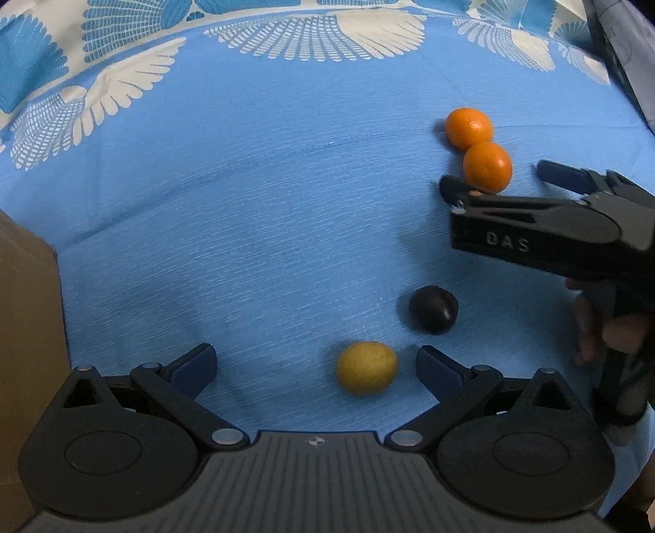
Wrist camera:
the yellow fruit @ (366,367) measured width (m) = 0.029
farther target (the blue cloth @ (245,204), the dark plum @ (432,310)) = blue cloth
